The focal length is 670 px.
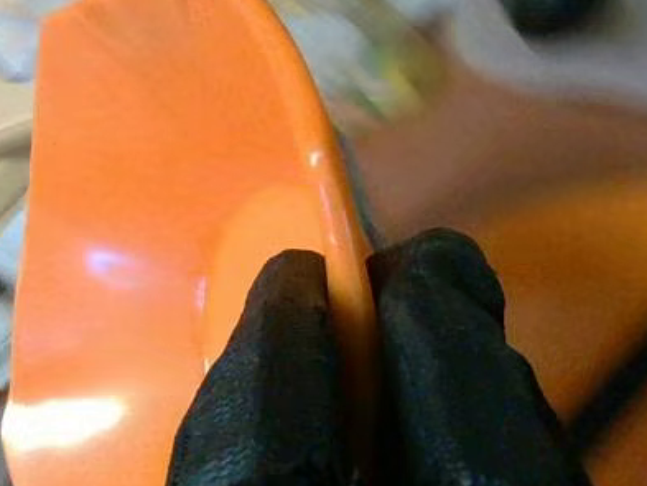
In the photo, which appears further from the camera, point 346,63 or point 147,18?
point 346,63

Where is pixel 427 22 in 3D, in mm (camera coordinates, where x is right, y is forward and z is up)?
(71, 452, 152)

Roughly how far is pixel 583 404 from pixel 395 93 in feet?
0.801

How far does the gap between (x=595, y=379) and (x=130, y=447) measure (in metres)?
0.155

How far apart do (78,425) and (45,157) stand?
9.1 centimetres

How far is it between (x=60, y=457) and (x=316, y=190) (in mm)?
181

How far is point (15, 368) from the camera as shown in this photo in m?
0.229

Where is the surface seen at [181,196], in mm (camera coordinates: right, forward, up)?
(-43, 199, 14)

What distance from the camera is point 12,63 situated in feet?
1.542

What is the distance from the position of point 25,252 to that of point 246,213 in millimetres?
91

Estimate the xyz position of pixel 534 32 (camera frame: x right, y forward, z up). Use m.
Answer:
(0.097, 0.306, 0.098)

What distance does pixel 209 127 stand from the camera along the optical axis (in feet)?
0.560

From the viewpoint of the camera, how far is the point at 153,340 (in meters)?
0.223

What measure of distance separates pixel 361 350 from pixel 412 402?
13mm

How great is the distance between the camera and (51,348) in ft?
0.750

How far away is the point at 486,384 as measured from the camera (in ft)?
0.214

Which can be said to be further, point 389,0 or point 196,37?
point 389,0

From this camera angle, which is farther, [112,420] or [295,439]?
[112,420]

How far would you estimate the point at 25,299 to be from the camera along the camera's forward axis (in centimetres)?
22.7

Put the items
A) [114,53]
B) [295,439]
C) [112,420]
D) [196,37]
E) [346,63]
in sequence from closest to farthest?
[295,439], [196,37], [114,53], [112,420], [346,63]

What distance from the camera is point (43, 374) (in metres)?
0.229

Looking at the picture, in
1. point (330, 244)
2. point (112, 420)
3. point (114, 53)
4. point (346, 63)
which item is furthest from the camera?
point (346, 63)

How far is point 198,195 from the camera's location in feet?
0.638
